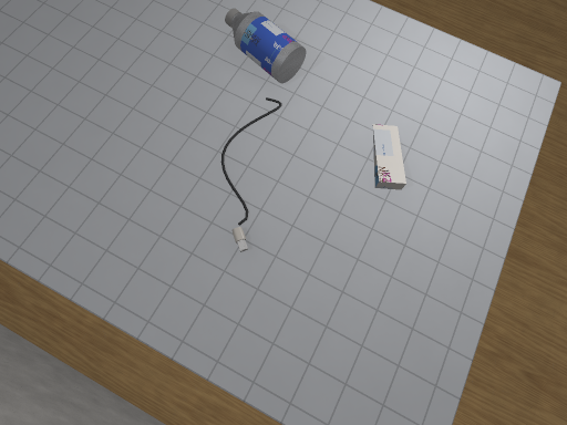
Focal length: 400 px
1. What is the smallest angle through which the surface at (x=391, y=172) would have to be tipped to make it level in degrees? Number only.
11
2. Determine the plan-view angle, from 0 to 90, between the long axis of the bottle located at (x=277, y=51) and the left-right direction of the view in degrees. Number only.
44
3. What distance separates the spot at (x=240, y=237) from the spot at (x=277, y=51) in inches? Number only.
12
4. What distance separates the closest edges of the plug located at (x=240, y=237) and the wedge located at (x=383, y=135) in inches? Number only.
9
